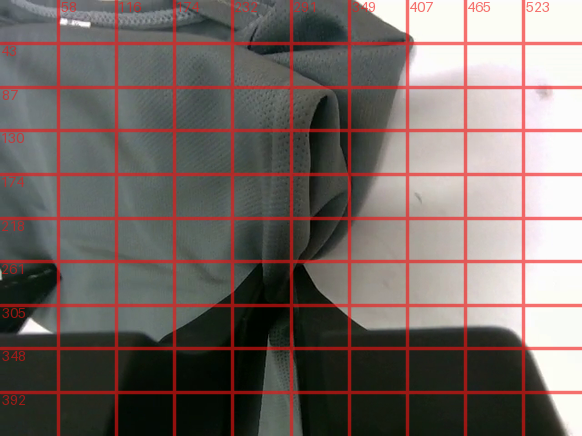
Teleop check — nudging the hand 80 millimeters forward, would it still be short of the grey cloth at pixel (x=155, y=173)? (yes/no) no
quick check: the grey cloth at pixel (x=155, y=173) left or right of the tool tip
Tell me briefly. From what I can see, left.
